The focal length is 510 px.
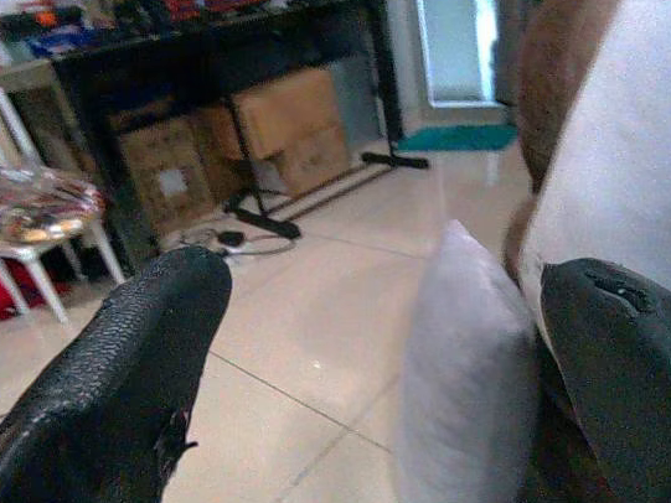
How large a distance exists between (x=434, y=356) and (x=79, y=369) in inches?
20.29

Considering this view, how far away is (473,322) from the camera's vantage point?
0.50 metres

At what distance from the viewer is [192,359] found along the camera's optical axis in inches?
3.26

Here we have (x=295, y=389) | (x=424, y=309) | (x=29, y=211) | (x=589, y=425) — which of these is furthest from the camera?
(x=29, y=211)

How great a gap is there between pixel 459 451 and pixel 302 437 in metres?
0.41

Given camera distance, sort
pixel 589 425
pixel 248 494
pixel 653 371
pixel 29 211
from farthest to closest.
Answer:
pixel 29 211, pixel 248 494, pixel 589 425, pixel 653 371

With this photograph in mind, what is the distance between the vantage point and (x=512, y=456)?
54.3 centimetres

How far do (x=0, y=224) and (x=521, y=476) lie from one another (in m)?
1.37

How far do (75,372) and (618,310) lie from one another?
0.07 m

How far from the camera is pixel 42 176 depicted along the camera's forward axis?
1.34m

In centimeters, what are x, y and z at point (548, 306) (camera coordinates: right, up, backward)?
(4.3, -1.1, -10.2)

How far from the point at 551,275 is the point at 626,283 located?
2.0 cm

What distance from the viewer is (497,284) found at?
0.52 meters

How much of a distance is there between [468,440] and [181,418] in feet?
1.72

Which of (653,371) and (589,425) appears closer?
(653,371)

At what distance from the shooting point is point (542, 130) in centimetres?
66.5

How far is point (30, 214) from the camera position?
52.80 inches

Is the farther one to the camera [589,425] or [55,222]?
[55,222]

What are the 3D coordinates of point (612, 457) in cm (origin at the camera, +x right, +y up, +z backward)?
(4.5, -3.3, -8.1)

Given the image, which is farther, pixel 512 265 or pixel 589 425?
pixel 512 265

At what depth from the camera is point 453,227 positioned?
66.8 cm

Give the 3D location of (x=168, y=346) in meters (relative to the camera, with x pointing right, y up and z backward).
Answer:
(-0.024, -0.013, -0.073)

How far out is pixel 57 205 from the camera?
53.94 inches
